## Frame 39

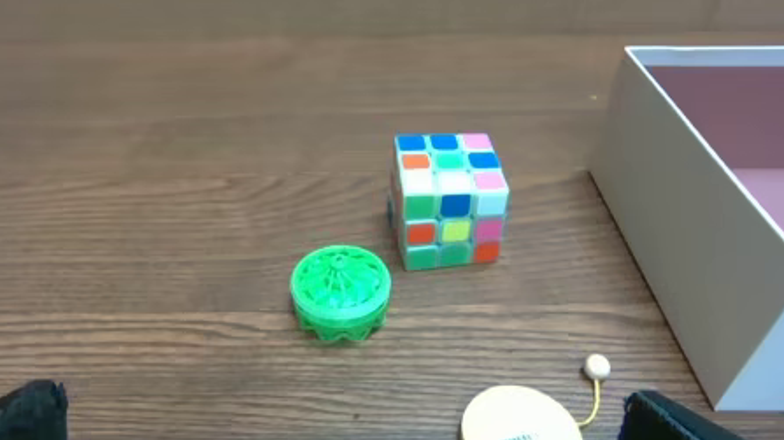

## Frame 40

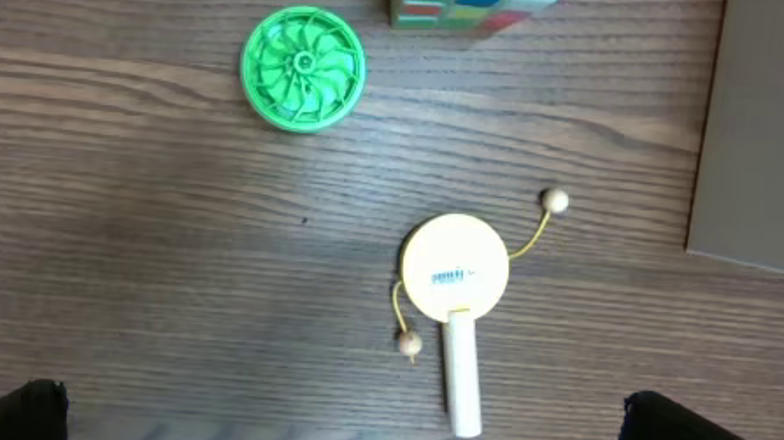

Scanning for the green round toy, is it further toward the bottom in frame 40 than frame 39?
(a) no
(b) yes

(a) no

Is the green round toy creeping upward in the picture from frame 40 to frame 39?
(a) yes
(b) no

(b) no

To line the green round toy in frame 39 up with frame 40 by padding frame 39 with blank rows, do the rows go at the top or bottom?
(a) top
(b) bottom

(b) bottom

